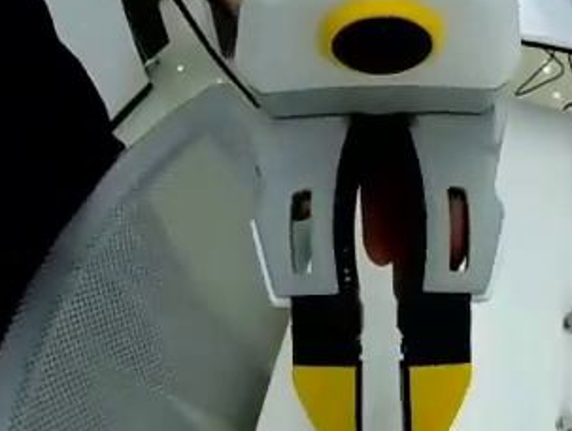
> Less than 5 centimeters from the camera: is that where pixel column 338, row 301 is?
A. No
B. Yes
A.
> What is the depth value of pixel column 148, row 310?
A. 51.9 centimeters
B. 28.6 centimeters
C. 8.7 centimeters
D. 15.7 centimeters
B.
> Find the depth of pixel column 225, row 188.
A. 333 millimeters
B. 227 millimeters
A.
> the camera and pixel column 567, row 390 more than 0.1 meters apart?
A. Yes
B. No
A.
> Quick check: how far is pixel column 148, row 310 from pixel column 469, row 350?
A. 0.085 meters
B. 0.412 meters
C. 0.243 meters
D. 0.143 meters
C.
